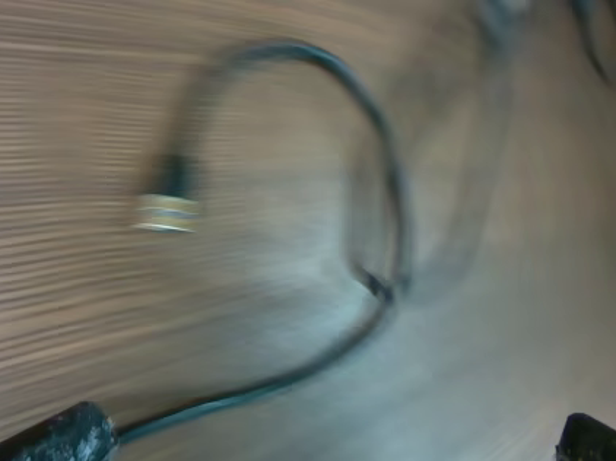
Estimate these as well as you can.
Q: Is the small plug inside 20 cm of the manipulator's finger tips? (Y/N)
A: Y
